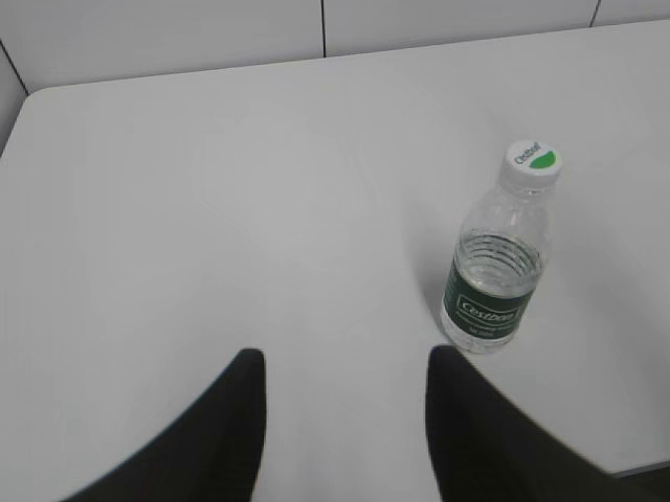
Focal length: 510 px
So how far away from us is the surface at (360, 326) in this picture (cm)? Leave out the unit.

40.4

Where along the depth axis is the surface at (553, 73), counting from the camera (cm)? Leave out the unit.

65.9

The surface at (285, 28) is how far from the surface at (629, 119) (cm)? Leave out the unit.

42.7

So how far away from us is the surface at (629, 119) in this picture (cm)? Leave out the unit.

59.0

